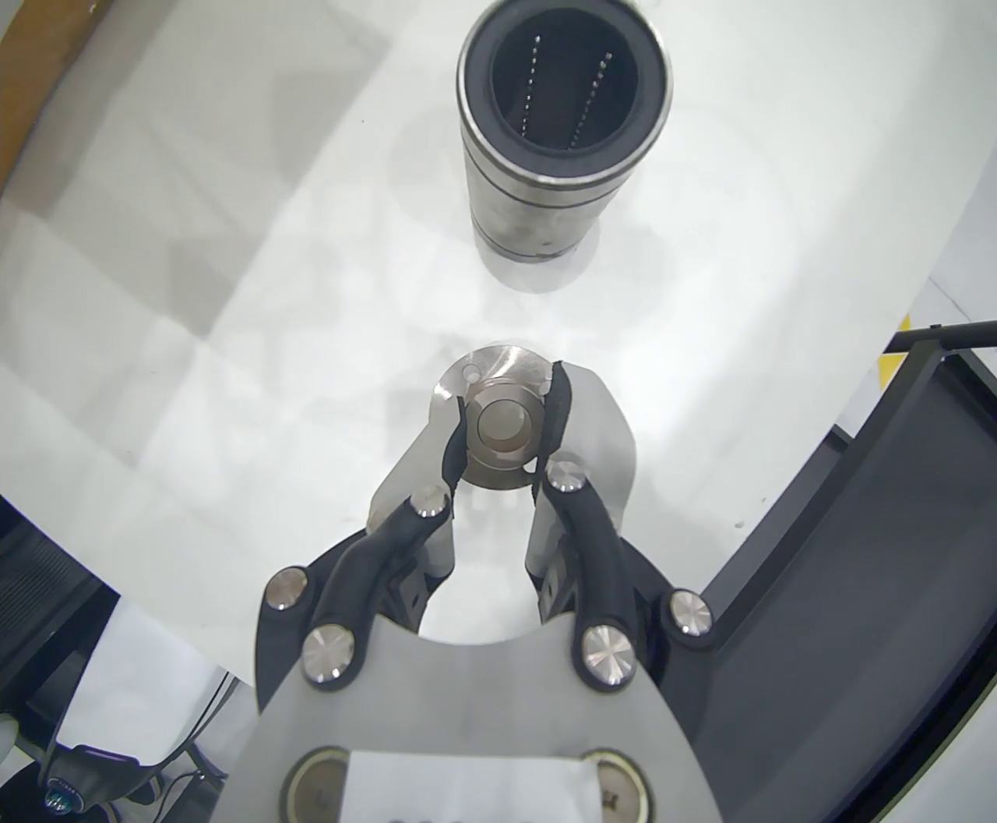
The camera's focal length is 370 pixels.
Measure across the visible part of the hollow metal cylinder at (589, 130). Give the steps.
Actual span ≈ 4.7 cm
Endpoints: (461, 130), (660, 130)
Span in the image = 660 - 461 = 199 px
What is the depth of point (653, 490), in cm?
16.4
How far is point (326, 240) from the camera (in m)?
0.153
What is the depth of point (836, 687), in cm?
37.2
